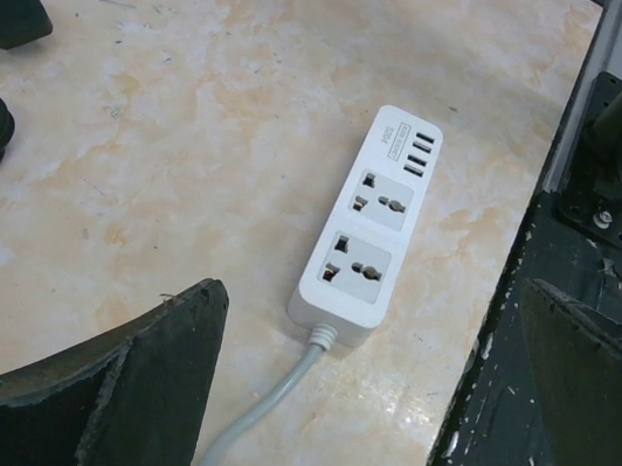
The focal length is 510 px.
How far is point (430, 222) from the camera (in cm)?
34.4
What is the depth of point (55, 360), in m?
0.088
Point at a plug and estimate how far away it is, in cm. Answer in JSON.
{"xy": [7, 15], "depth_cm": 28.7}
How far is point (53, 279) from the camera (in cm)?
25.5
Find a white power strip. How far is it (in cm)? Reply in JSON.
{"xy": [340, 297], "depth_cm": 26.3}
